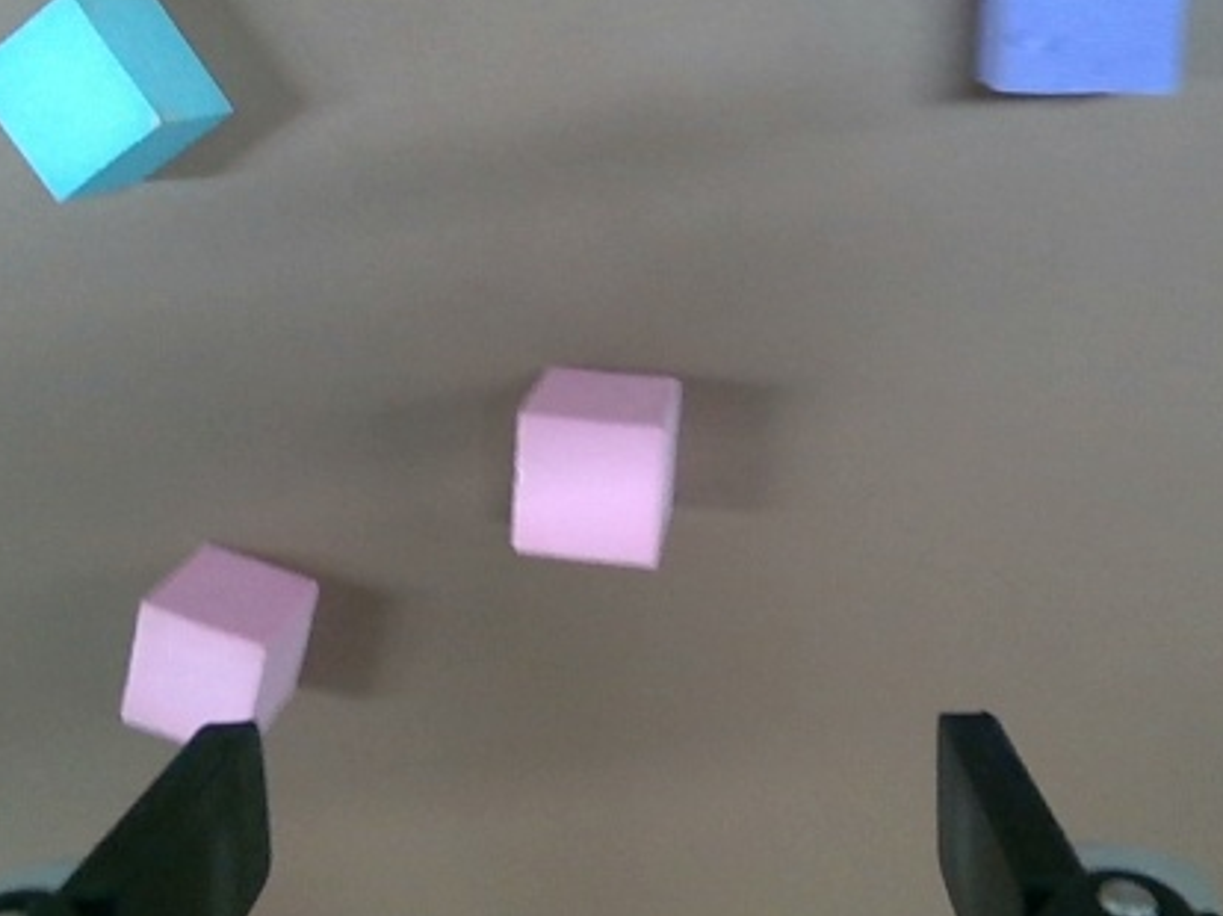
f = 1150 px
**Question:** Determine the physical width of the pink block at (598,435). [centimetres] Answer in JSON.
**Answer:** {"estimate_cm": 6.2}

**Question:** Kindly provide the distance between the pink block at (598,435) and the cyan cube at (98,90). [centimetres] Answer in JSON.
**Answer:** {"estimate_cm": 23.7}

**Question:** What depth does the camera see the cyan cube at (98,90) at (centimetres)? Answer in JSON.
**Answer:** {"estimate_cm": 44.3}

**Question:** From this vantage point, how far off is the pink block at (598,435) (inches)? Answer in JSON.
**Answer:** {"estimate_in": 18.0}

